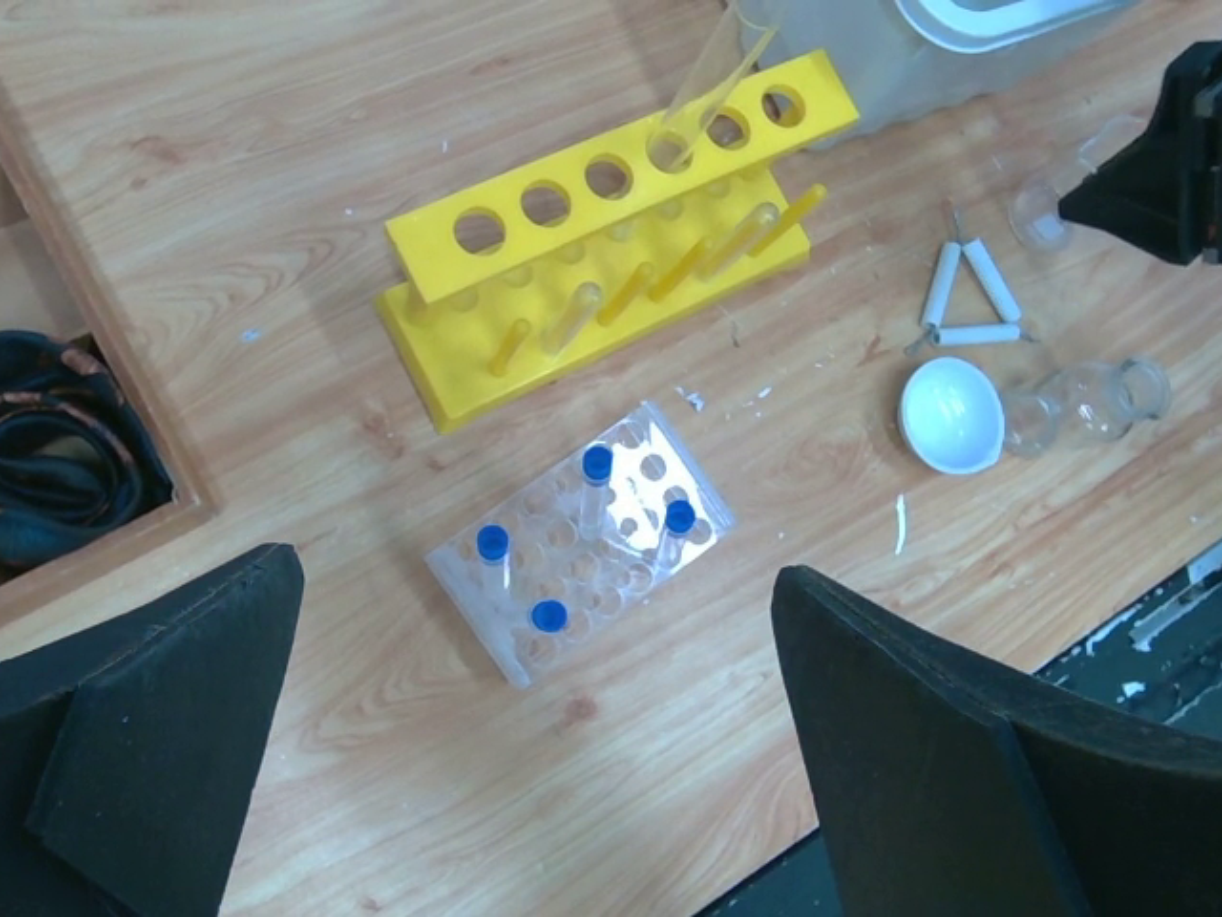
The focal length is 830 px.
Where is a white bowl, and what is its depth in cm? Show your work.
Position in the image: (951, 411)
Edge pixels: (951, 358), (951, 472)
Size in pixels = 472 − 358 = 114 px
Actual size ≈ 6.4 cm
Distance = focal length × actual size / size in pixels = 830 × 6.4 / 114 = 46.6 cm
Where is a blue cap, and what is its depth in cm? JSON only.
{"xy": [547, 612], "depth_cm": 33.1}
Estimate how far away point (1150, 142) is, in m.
0.375
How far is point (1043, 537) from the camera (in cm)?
47.6
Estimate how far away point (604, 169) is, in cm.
42.1
